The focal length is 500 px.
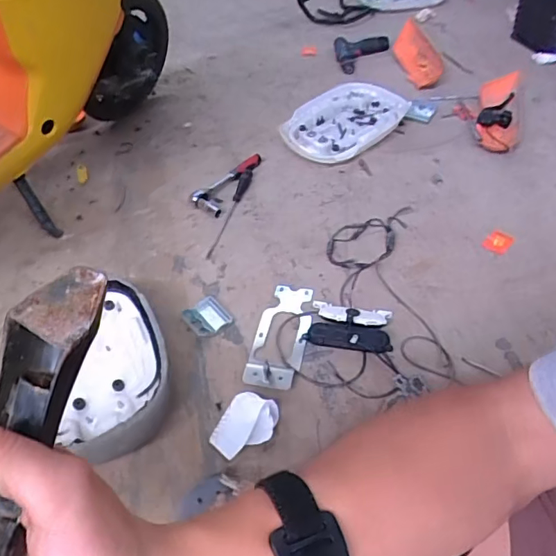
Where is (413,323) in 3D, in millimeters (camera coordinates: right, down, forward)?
(268, 90, 982)

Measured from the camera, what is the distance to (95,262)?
118.3cm

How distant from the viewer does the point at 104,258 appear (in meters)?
1.178

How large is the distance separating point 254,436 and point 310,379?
15.1cm

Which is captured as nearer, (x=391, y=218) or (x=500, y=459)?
(x=500, y=459)

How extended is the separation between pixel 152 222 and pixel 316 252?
424 millimetres

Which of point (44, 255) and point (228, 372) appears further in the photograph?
point (44, 255)

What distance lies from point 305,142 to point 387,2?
1.296m

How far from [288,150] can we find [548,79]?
2.616ft

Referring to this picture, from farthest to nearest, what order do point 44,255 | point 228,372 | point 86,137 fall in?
point 86,137, point 44,255, point 228,372

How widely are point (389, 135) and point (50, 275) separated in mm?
1007

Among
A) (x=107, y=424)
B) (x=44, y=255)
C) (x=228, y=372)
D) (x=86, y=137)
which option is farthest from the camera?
(x=86, y=137)

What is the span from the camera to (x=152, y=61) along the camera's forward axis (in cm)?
152.2

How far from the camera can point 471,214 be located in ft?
4.014

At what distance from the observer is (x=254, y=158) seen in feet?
4.614

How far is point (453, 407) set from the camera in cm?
29.6

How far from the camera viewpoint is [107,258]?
117.7cm

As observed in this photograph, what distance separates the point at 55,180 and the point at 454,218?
3.491ft

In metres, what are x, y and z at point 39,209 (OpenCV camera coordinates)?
(-0.578, -0.166, 1.205)

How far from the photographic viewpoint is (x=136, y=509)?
771 mm

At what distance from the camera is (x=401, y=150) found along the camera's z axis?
144.5 centimetres

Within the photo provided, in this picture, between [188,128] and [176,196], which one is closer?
[176,196]

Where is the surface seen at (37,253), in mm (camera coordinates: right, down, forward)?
(-582, -60, 1204)
